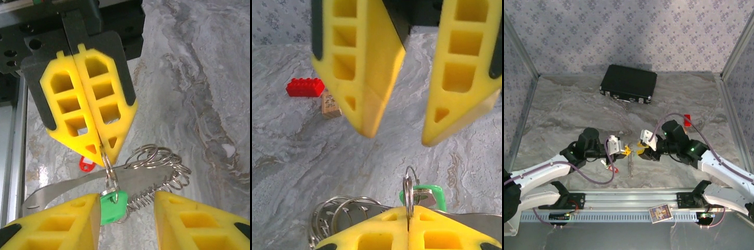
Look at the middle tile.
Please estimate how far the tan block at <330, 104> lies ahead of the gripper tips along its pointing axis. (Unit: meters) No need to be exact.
0.30m
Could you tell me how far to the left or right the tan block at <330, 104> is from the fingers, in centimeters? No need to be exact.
left by 13cm
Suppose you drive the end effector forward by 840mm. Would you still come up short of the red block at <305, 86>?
no
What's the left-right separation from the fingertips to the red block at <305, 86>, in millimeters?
left by 188mm
